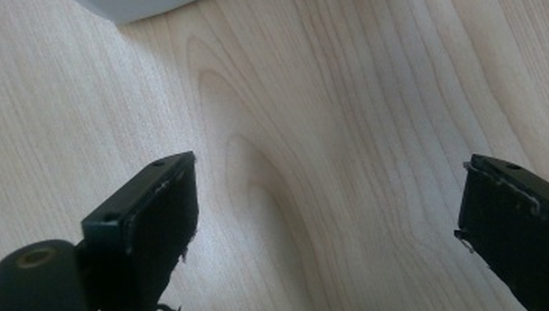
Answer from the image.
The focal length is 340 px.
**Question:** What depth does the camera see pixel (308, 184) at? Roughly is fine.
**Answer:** 15 centimeters

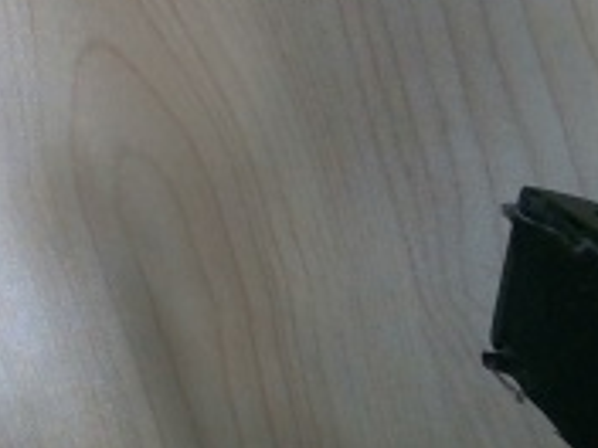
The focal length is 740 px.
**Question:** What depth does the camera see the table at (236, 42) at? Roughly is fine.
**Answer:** 14 centimeters

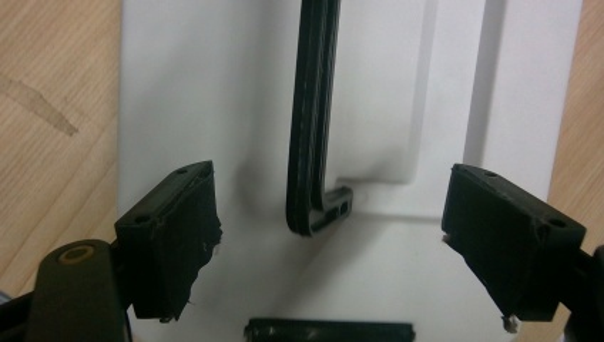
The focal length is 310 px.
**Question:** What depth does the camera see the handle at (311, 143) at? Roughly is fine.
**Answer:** 8 centimeters

